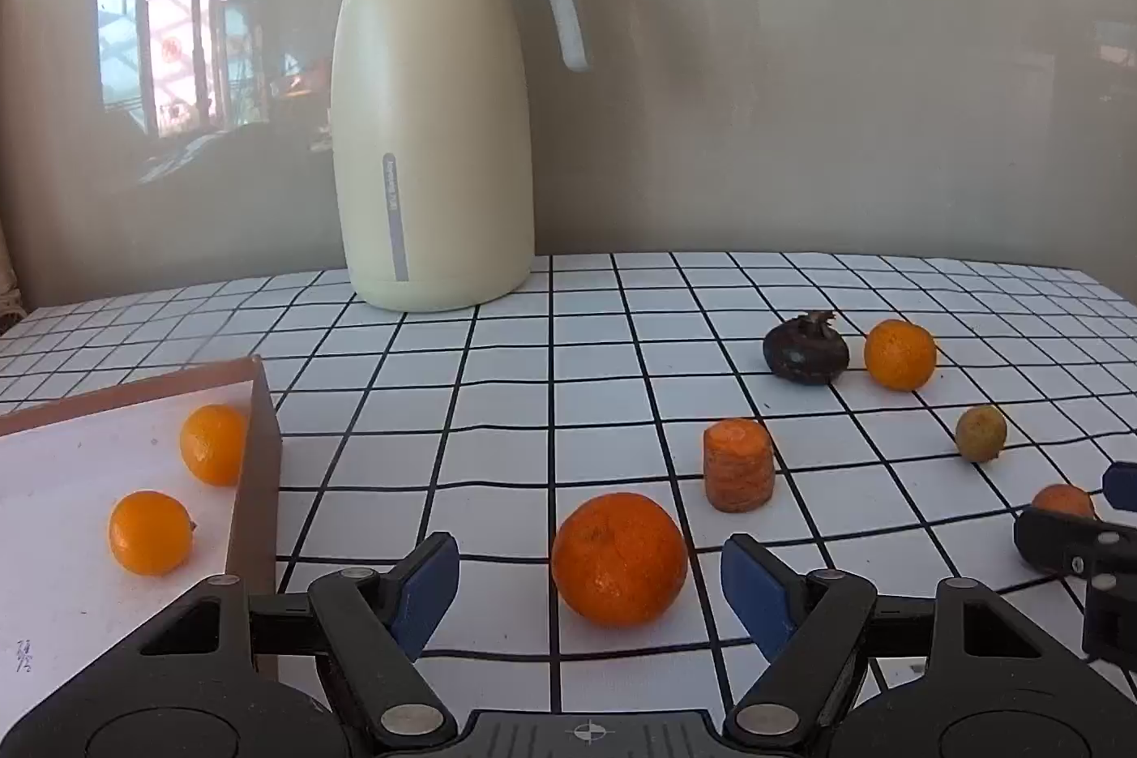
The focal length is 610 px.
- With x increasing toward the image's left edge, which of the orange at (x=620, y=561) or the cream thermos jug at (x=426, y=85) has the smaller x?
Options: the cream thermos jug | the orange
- the orange
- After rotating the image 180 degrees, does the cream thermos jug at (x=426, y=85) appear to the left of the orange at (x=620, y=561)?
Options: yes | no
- no
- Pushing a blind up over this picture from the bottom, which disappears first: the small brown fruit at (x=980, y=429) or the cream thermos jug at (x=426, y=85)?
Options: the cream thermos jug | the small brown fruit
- the small brown fruit
